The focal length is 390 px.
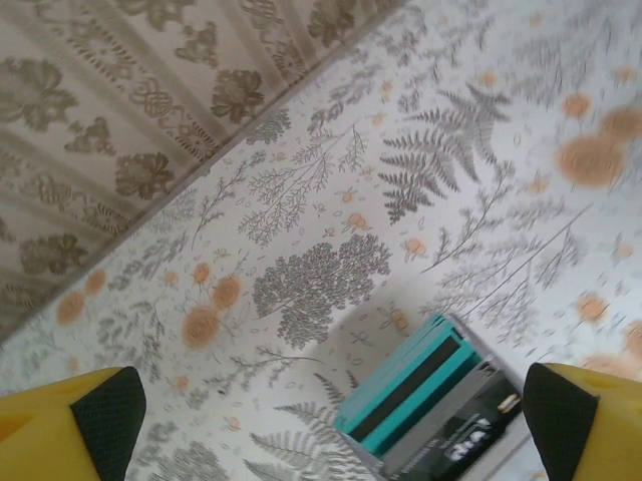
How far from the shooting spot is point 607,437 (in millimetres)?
67

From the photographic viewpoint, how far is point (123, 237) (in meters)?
0.456

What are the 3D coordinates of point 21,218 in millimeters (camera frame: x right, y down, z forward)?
(-313, -23, 400)

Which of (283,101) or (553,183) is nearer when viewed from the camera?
(553,183)

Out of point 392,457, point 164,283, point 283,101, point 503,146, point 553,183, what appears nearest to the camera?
point 392,457

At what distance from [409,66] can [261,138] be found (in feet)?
0.579

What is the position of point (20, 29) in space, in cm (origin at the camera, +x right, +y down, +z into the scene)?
(-23.5, -16.4, 30.0)

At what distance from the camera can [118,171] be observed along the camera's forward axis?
1.396 ft

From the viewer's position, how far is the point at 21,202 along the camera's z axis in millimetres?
389

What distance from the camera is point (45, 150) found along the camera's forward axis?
368 mm

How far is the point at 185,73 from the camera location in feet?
1.285

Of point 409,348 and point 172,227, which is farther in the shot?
point 172,227

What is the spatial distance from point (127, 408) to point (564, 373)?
9.6 cm

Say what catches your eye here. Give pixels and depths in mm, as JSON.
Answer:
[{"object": "teal cards", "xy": [411, 386], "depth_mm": 233}]

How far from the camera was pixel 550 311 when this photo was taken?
28.0 cm

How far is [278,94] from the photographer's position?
46.5 centimetres

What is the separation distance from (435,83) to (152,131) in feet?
0.978

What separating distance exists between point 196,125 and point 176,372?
0.264 metres
